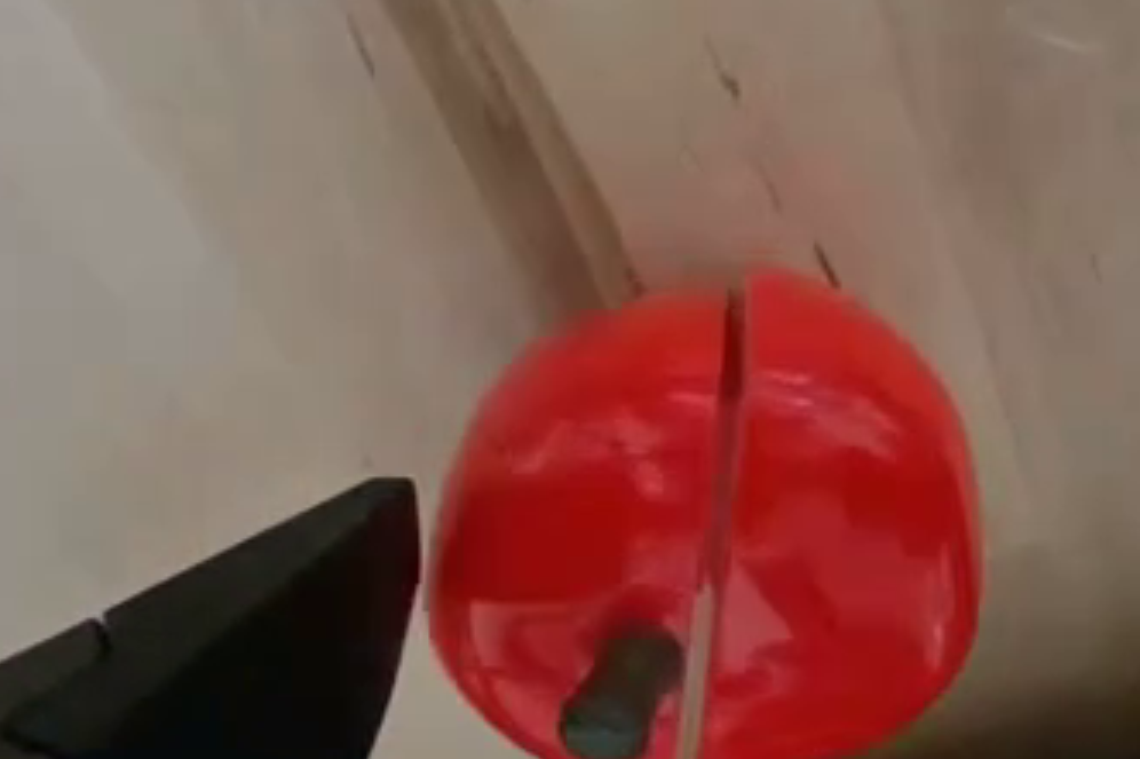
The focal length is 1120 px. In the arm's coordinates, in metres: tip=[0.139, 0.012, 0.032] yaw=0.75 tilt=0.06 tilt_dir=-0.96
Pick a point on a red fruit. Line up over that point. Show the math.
Red fruit: pixel (705, 530)
Going straight down, the gripper lands at: (829, 522)
Error right in the image ≈ -0.012 m
Error up in the image ≈ 0.002 m
Image right, in the arm's axes = (cos(yaw), sin(yaw)) = (cos(0.75), sin(0.75)) = (0.732, 0.682)
Image up, in the arm's axes = (-sin(yaw), cos(yaw)) = (-0.682, 0.732)
Move = error right × image right + error up × image up = -0.012 × (0.732, 0.682) + 0.002 × (-0.682, 0.732) = (-0.010, -0.007) m
Target = tip + move = (0.139, 0.012) + (-0.010, -0.007) = (0.129, 0.005) m
Distance to move = √((-0.010)² + (-0.007)²) = 0.012 m
Lined up before the move (within 0.02 m)? 0.012 < 0.02, so yes
